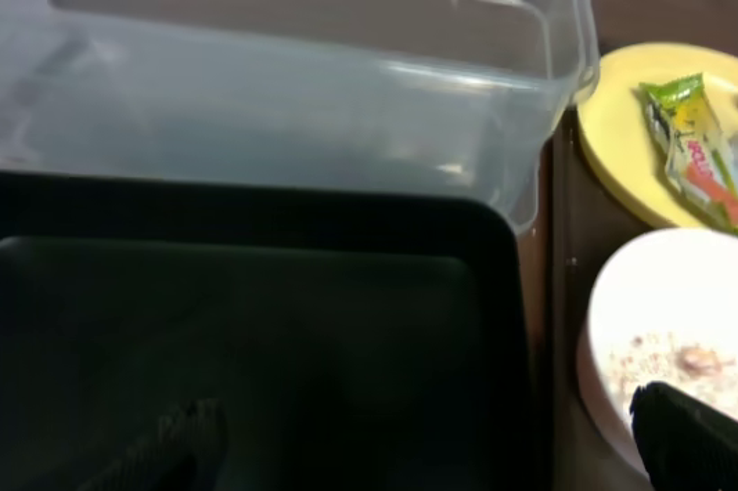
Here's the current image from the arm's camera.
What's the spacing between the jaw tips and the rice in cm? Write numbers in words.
Nineteen centimetres

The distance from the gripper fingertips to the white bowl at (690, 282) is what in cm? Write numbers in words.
Nineteen centimetres

